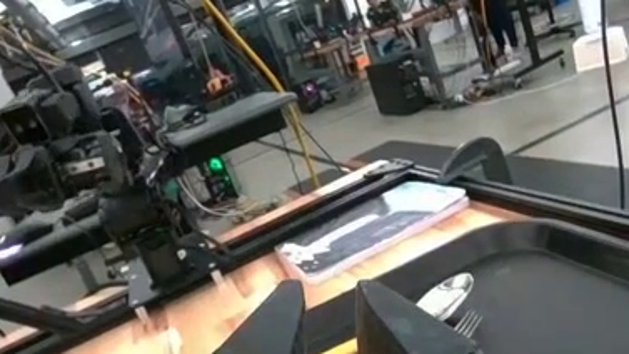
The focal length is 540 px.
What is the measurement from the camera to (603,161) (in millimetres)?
2667

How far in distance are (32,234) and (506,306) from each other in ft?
3.359

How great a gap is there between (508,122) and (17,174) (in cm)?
365.9

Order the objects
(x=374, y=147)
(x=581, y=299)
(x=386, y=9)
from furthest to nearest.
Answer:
(x=386, y=9), (x=374, y=147), (x=581, y=299)

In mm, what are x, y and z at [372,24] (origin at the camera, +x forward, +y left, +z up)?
(5214, -539, 1433)

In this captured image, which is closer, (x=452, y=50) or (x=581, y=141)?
(x=581, y=141)

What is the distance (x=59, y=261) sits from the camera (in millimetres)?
1083

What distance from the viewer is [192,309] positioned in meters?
0.638

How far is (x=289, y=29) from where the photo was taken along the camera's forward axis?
530.3 cm

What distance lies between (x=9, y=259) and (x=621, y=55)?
173.23 inches

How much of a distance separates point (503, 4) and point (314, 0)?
5.742 ft

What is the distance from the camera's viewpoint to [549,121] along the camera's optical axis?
350.0cm

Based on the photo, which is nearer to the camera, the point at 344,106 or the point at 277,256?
the point at 277,256

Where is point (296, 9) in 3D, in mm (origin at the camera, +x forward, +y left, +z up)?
(5298, 188, 1610)

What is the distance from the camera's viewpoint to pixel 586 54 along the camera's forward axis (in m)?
4.217

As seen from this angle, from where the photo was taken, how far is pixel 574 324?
0.382m

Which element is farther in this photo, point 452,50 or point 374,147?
point 452,50

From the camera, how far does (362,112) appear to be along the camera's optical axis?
18.249 feet

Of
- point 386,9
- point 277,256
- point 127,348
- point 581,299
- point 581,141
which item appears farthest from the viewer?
point 386,9

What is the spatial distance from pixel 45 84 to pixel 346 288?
39.1cm

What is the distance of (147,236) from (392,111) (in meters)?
4.658

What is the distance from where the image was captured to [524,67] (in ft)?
15.409

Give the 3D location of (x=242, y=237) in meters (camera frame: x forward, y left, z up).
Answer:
(0.773, 0.104, -0.088)
